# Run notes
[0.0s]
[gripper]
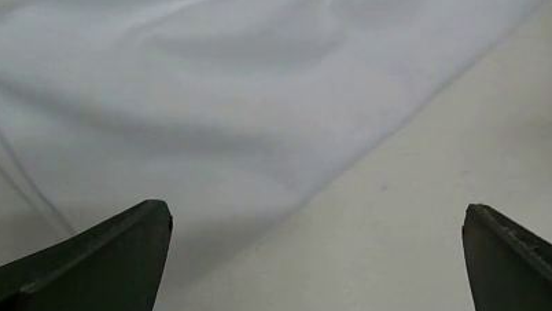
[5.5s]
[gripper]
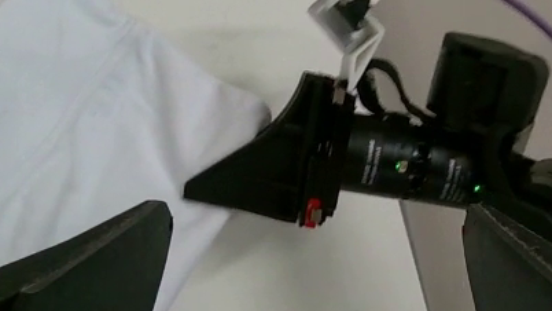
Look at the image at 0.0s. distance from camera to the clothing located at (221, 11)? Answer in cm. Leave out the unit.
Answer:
24.2
